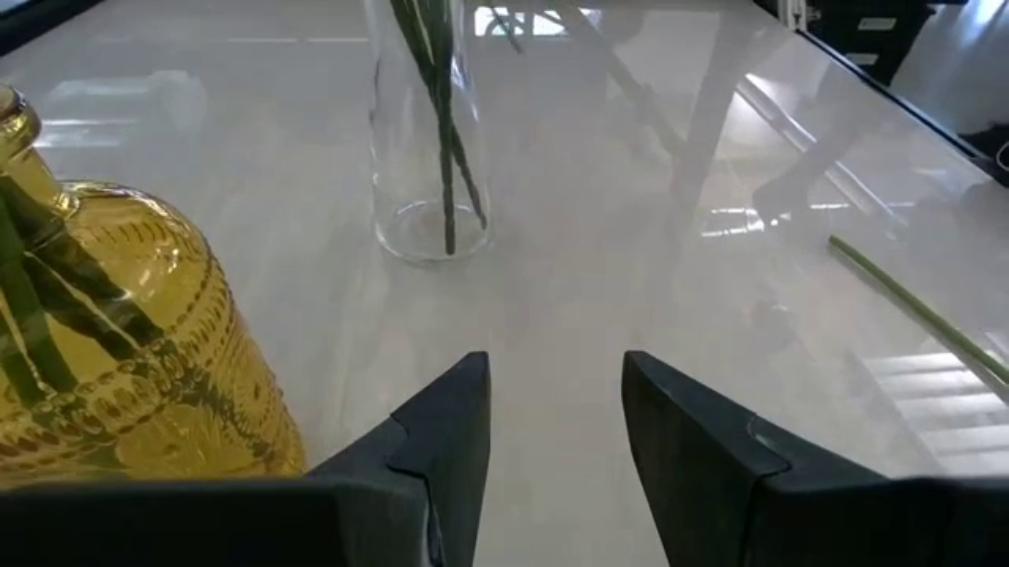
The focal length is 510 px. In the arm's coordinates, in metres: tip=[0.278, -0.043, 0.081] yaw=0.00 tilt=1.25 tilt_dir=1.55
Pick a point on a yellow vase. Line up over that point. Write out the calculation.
Yellow vase: pixel (142, 394)
Spot straight below the gripper: (529, 551)
Error right in the picture ≈ -0.085 m
Error up in the picture ≈ -0.006 m (measured in the arm's xy plane; from this camera angle, the point appears above the landing spot)
Picture right, in the arm's axes = (cos(yaw), sin(yaw)) = (cos(0.00), sin(0.00)) = (1.000, 0.000)
Picture up, in the arm's axes = (-sin(yaw), cos(yaw)) = (0.000, 1.000)
Move = error right × picture right + error up × picture up = -0.085 × (1.000, 0.000) + (-0.006) × (0.000, 1.000) = (-0.085, -0.006) m
Target = tip + move = (0.278, -0.043) + (-0.085, -0.006) = (0.193, -0.049) m
Length of the move = √((-0.085)² + (-0.006)²) = 0.085 m
Lined up already (within 0.02 m)? 0.085 ≥ 0.02, so no
